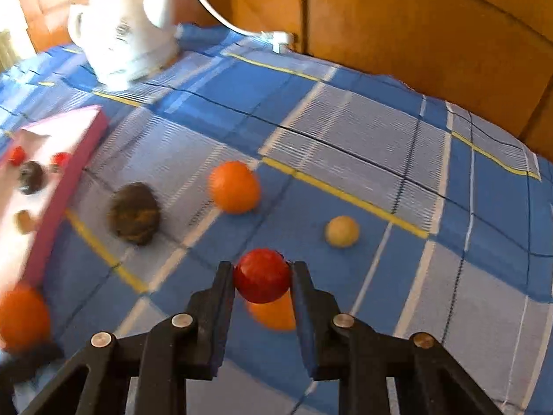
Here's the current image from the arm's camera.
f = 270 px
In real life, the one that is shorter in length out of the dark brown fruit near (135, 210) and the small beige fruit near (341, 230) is the small beige fruit.
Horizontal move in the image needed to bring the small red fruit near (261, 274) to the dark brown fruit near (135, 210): left.
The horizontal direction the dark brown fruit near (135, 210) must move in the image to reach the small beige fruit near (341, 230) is right.
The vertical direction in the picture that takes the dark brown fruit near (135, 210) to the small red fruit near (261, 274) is down.
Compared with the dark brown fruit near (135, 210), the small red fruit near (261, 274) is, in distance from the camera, closer.
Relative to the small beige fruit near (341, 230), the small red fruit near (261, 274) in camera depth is closer.
